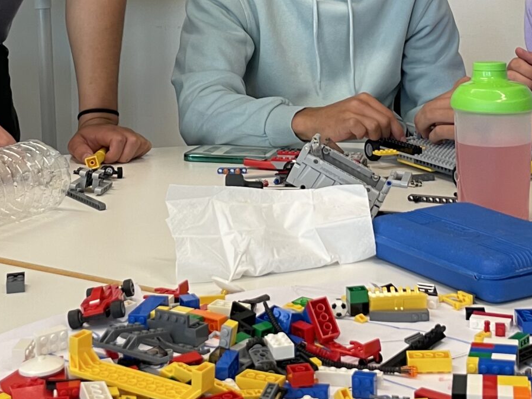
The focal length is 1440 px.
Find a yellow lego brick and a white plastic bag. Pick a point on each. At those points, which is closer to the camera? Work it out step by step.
Yellow lego brick: pixel (123, 375), depth: about 115.6 cm
White plastic bag: pixel (266, 229), depth: about 148.2 cm
Compare the depths: 115.6 < 148.2
Answer: yellow lego brick
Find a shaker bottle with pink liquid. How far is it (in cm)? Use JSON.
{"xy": [495, 140], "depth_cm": 158.4}
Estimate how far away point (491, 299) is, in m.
1.349
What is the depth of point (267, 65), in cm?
253.2
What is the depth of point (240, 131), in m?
2.216
